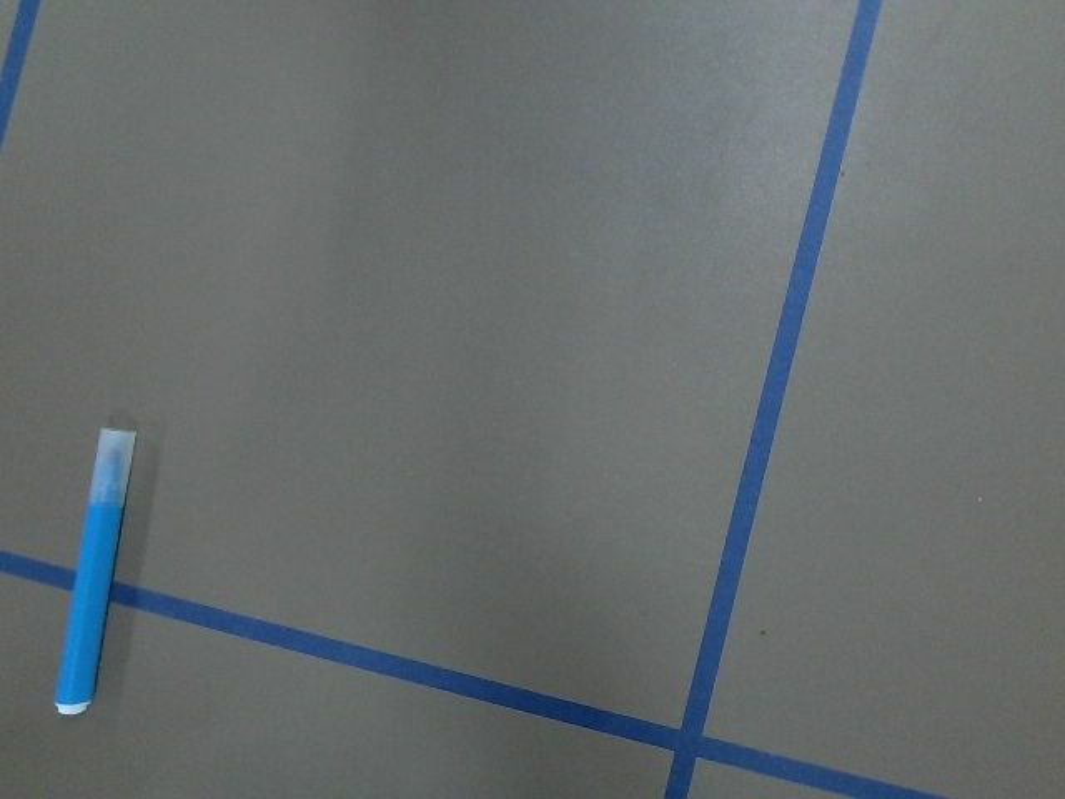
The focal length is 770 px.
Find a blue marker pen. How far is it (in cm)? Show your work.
Location: (75, 689)
Edges: (71, 713), (117, 430)
Size in the image = √((117 − 71)² + (713 − 430)²) = 287 px
Physical size ≈ 13.1 cm
Depth = focal length × physical size ÷ size in the image = 770 × 13.1 ÷ 287 = 35.1 cm
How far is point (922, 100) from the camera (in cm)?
36.0
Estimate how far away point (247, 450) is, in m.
0.366
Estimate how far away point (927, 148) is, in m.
0.358
